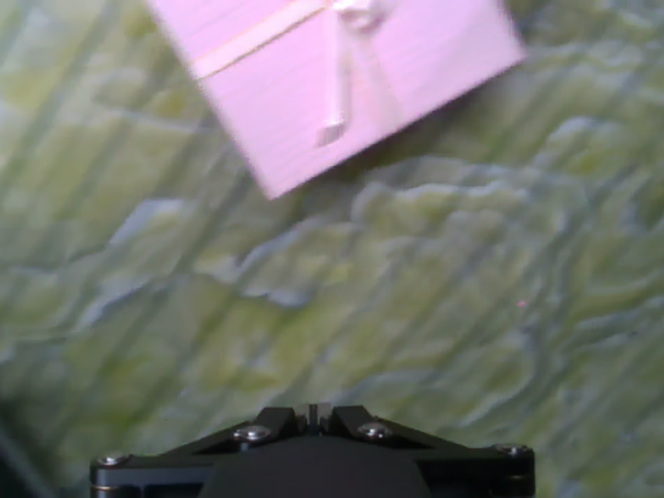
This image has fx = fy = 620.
Q1. Range to the spot at pixel (476,166)? Round it.
A1. I'd estimate 0.42 m.

Q2. Is the spot at pixel (273,130) less than 0.7 m out from the lens? True or false?
A2. True

Q3. What distance separates the spot at pixel (549,302) from the spot at pixel (114,393)? Round it.
A3. That's roughly 0.32 m.

Q4. How far does the spot at pixel (549,302) lie from the point of view of this shot? Round it.
A4. It's roughly 0.46 m from the lens.

Q5. From this vantage point, how far off is the spot at pixel (657,179)? Round it.
A5. The depth is 0.43 m.

Q6. From this vantage point, how far off is the spot at pixel (177,68)? Round it.
A6. It's 0.38 m away.

